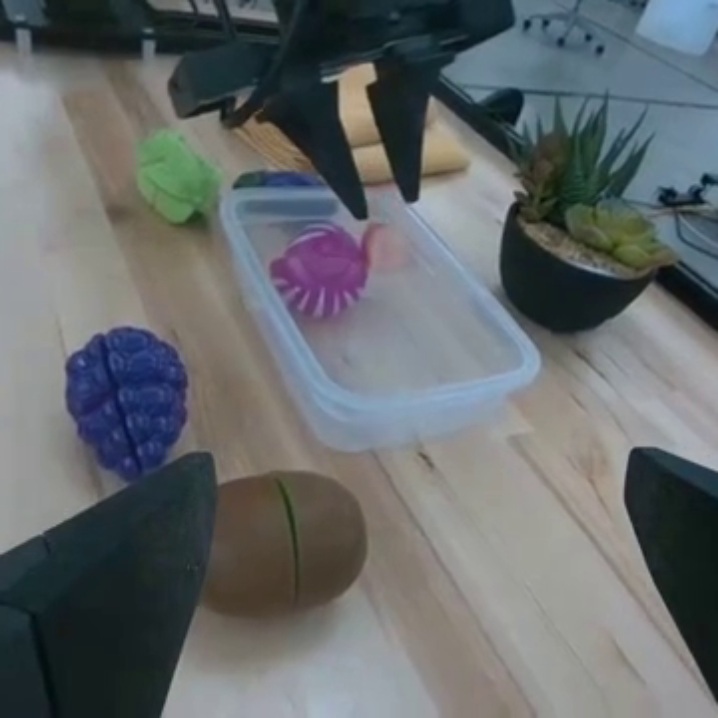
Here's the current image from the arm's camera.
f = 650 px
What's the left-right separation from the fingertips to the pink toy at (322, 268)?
3.2 centimeters left
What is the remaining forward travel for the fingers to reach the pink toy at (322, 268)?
Roughly 25.5 centimeters
